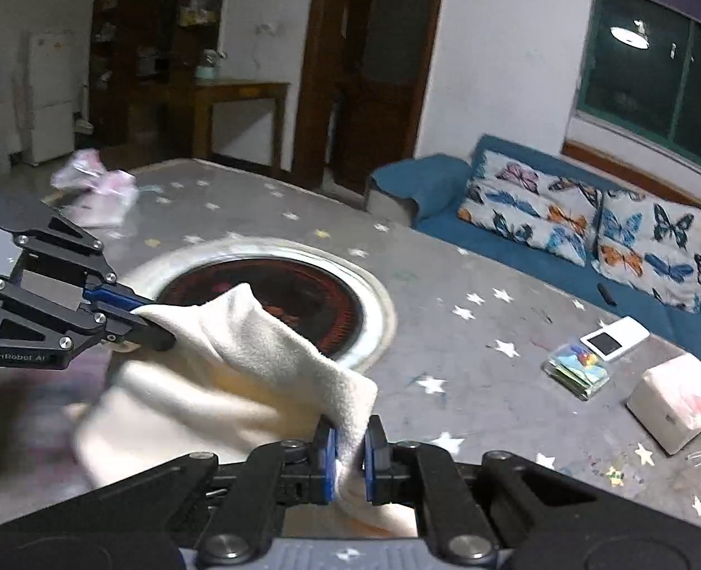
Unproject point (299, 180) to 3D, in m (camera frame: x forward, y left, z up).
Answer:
(2.713, 0.339, 0.708)

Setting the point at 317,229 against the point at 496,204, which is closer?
the point at 317,229

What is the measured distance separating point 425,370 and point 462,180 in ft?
5.242

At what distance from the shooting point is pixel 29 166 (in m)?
3.088

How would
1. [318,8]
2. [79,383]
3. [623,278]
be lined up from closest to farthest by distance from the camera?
1. [79,383]
2. [623,278]
3. [318,8]

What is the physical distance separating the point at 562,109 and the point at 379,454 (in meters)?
2.159

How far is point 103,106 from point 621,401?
14.977 feet

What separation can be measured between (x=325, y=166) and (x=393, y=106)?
0.696 metres

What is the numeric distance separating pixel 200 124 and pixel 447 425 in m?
2.187

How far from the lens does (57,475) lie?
21.5 centimetres

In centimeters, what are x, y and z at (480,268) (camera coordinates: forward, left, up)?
(58.7, -19.1, 2.7)

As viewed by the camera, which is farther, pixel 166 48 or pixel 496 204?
pixel 166 48

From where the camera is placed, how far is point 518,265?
1.418 metres

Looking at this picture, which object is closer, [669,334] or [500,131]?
[669,334]

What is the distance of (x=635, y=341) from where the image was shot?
452mm

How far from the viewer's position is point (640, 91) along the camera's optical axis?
191.1 centimetres

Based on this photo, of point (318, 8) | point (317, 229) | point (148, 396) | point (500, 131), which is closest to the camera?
point (148, 396)

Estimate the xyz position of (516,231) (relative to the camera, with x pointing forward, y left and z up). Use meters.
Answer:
(1.614, -0.686, 0.233)

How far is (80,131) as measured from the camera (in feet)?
11.239

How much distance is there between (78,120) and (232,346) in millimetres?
4618

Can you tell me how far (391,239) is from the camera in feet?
2.058

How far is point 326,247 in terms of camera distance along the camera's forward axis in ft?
1.876

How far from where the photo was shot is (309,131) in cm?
259.5
